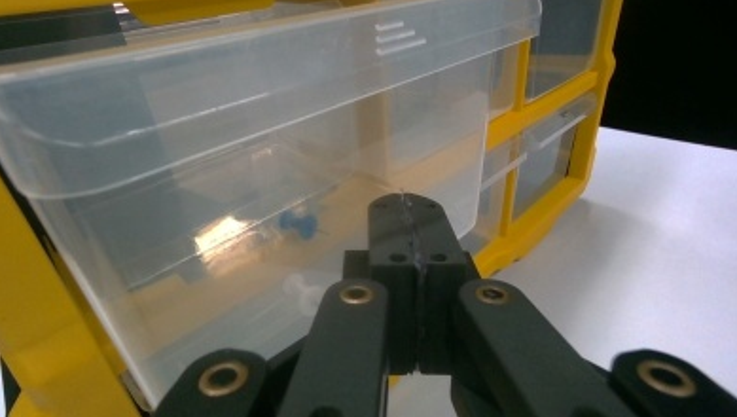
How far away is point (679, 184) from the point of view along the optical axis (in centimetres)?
39.6

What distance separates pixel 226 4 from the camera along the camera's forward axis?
0.354 feet

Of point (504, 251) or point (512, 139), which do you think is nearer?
point (512, 139)

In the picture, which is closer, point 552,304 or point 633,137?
point 552,304

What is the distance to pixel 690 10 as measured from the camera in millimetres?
623

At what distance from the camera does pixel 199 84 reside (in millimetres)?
68

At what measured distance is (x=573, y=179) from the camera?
0.371 meters

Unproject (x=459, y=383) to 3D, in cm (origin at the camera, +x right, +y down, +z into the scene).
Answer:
(1.7, 3.3, 7.9)

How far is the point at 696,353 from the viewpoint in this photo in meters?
0.239

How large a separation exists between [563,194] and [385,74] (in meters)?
0.300

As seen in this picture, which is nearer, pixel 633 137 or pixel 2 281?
pixel 2 281

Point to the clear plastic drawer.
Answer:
[245, 165]

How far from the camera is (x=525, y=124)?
0.259 metres

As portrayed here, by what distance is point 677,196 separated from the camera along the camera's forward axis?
0.381 metres

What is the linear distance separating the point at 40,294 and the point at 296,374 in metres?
0.076

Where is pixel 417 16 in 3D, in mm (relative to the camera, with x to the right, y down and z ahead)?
(12, -47, 100)

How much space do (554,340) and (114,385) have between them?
0.112 meters
